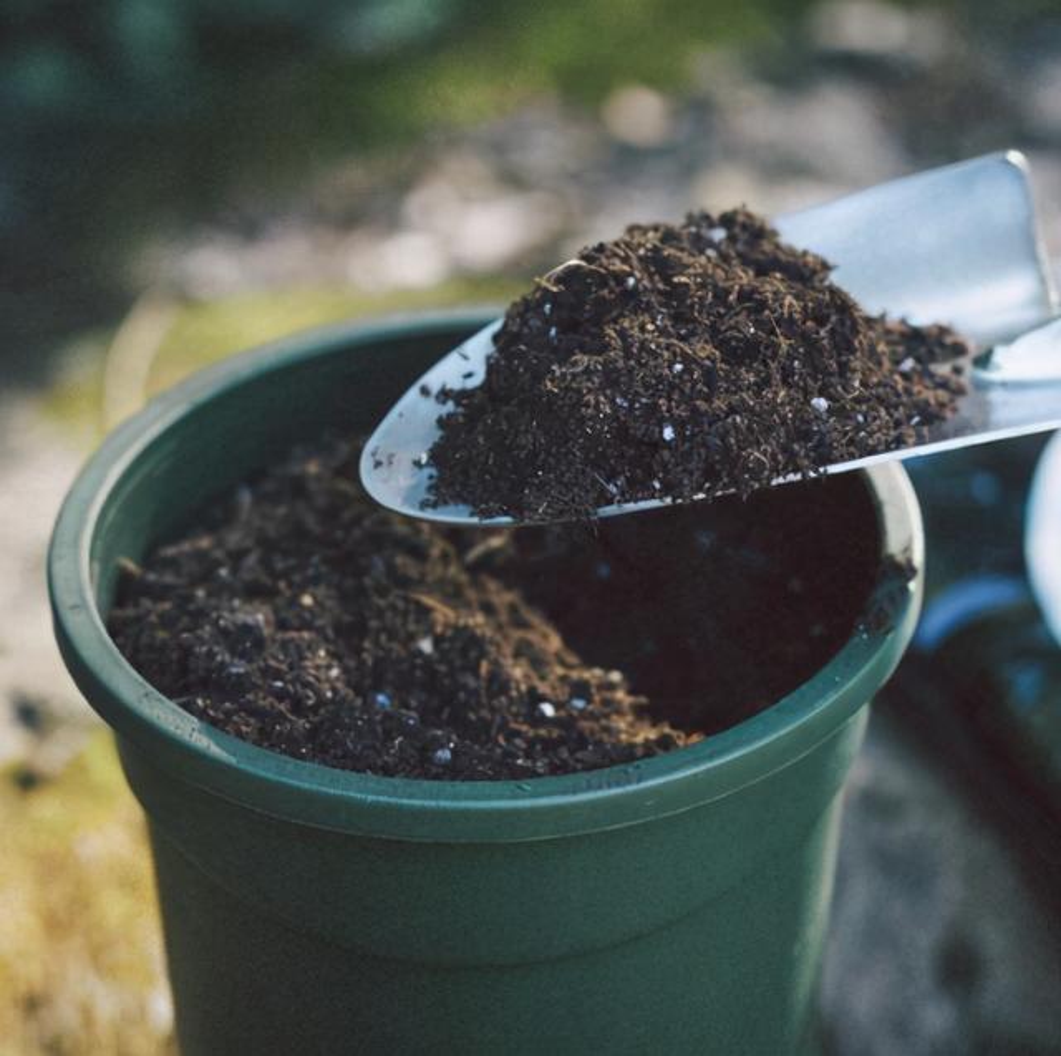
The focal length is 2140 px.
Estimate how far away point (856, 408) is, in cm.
51.4
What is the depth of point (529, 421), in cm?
50.7
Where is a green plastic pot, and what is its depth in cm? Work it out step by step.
Location: (441, 856)
Edge pixels: (50, 564), (813, 995)
Apparent size = √((813 − 50)² + (995 − 564)²) = 876 px
Actual size ≈ 20.4 cm
Distance = focal length × actual size / apparent size = 2140 × 20.4 / 876 = 49.8 cm
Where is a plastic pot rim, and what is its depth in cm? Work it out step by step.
Location: (413, 794)
Edge pixels: (55, 602), (838, 728)
Apparent size = √((838 − 55)² + (728 − 602)²) = 793 px
Actual size ≈ 17.6 cm
Distance = focal length × actual size / apparent size = 2140 × 17.6 / 793 = 47.5 cm
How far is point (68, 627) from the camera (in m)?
0.502
